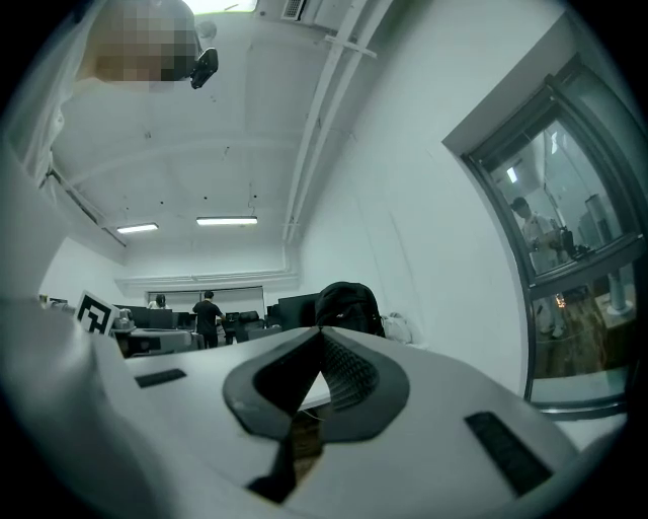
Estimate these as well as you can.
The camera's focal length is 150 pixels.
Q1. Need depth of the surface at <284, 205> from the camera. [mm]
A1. 3337mm.

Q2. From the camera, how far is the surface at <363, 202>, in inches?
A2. 53.9in.

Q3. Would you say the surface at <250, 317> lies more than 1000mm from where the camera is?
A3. Yes.

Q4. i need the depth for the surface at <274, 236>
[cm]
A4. 416.3cm.

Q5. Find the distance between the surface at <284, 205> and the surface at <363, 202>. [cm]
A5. 244.9cm.

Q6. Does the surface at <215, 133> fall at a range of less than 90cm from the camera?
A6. No.

